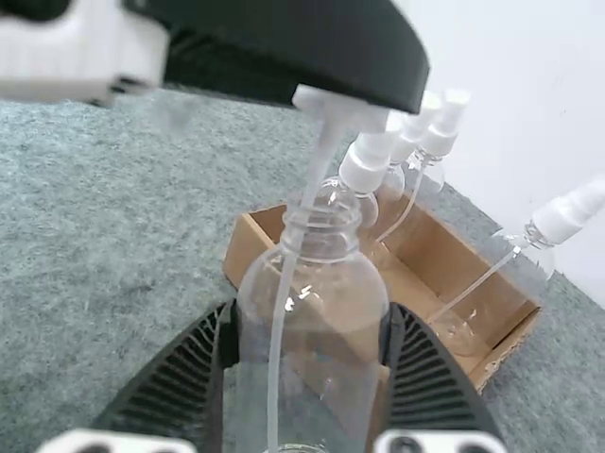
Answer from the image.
larger camera distance the spot at pixel column 534, row 427 or the spot at pixel column 98, row 382	spot at pixel column 534, row 427
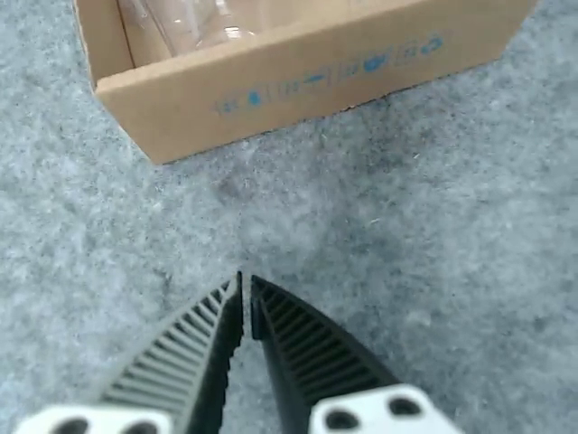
larger camera distance the spot at pixel column 224, row 347 or the spot at pixel column 496, row 316	spot at pixel column 496, row 316
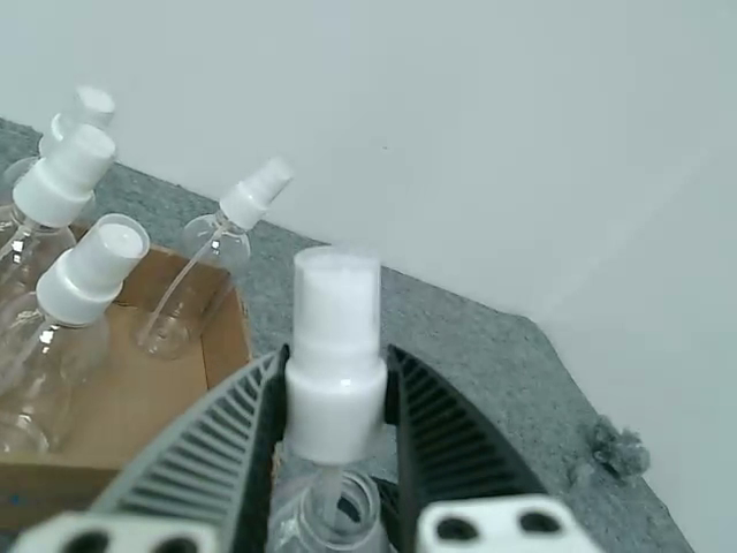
larger camera distance the spot at pixel column 384, row 391 or the spot at pixel column 667, row 207	spot at pixel column 667, row 207
